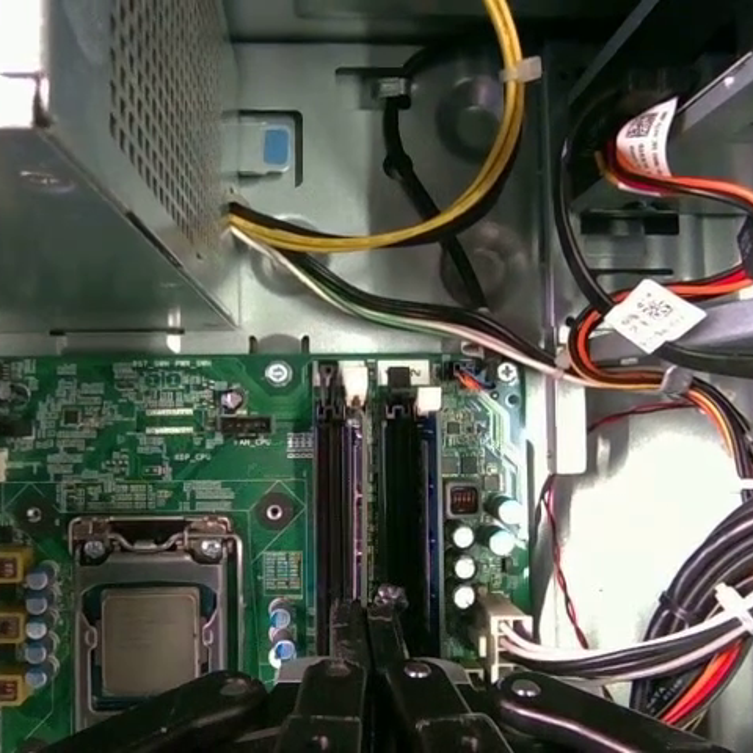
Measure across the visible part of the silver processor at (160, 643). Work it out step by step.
Actual size ≈ 3.0 cm
Endpoints: (101, 643), (200, 643)
Size in the image = 200 - 101 = 99 px
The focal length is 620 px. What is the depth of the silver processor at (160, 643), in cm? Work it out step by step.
Distance = focal length · actual size / size in the image = 620 · 3.0 / 99 = 18.8 cm
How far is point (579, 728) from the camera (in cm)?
8.6
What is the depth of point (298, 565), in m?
0.20
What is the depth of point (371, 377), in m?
0.20
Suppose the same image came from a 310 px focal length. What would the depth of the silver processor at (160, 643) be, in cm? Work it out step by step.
Distance = focal length · actual size / size in the image = 310 · 3.0 / 99 = 9.4 cm
